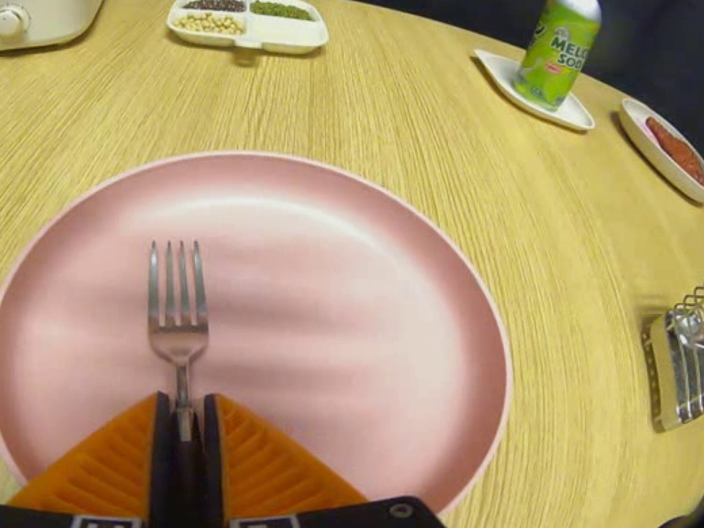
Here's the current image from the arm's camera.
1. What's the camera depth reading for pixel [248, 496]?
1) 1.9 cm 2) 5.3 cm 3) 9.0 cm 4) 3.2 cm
3
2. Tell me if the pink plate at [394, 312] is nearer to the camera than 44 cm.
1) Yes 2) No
1
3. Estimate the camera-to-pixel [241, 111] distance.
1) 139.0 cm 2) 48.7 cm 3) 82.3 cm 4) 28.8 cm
4
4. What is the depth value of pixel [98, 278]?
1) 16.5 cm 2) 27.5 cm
1
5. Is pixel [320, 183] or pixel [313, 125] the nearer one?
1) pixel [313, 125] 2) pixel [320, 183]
2
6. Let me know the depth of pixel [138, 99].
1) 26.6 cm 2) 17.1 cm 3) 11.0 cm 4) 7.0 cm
1
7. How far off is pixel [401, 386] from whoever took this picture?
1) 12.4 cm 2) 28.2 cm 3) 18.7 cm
3
